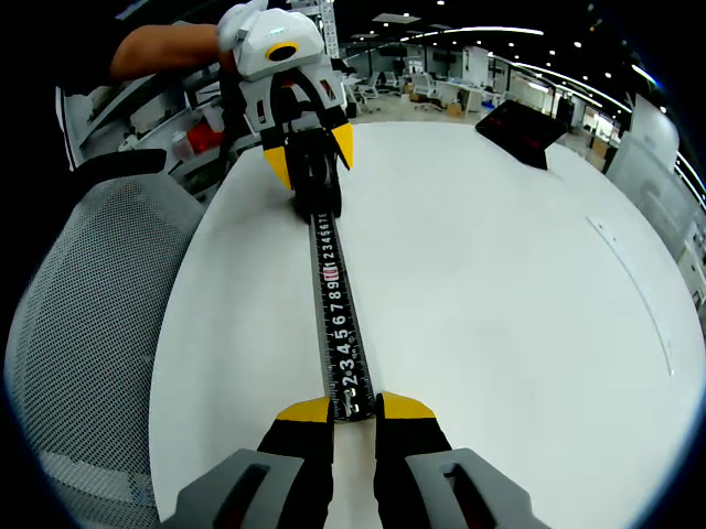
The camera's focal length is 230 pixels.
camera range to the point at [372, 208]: 239 mm.
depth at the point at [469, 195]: 245 mm.
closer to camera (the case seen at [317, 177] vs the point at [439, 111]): The case seen at [317, 177].
